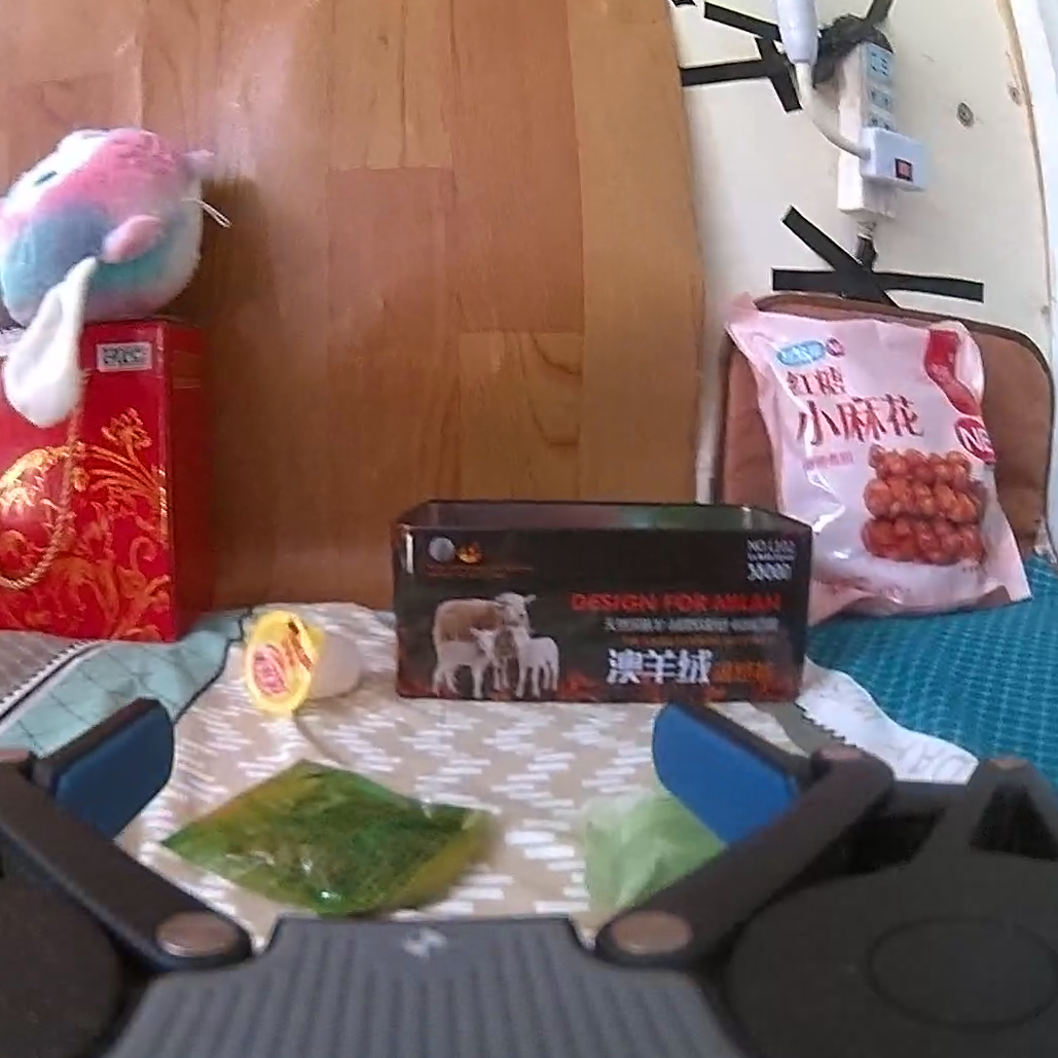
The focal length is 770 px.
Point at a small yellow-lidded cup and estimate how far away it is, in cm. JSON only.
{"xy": [292, 664], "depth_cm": 33.6}
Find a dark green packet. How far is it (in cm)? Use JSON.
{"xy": [328, 839], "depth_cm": 22.1}
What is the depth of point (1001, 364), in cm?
52.6
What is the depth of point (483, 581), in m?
0.350
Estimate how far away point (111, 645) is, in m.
0.422
